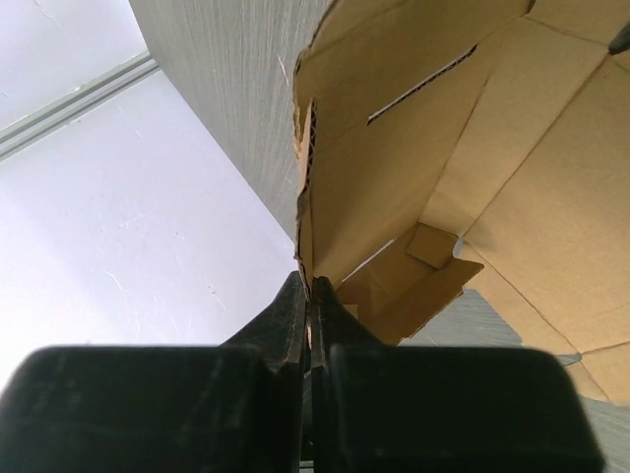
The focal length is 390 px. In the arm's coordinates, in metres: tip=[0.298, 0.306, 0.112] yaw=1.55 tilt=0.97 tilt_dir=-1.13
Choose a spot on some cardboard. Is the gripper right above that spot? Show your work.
Cardboard: at (469, 120)
Spot straight below the gripper: (360, 244)
Error right in the image ≈ -0.010 m, ignoring height (the point only appears right of the landing spot because of the viewpoint)
Error up in the image ≈ 0.025 m
Image right, in the arm's axes = (cos(yaw), sin(yaw)) = (cos(1.55), sin(1.55)) = (0.021, 1.000)
Image up, in the arm's axes = (-sin(yaw), cos(yaw)) = (-1.000, 0.021)
Move = error right · image right + error up · image up = -0.010 · (0.021, 1.000) + 0.025 · (-1.000, 0.021) = (-0.025, -0.009) m
Target = tip + move = (0.298, 0.306) + (-0.025, -0.009) = (0.273, 0.297) m
Distance to move = √((-0.025)² + (-0.009)²) = 0.027 m
Lined up (within 0.02 m)? 0.027 ≥ 0.02, so no
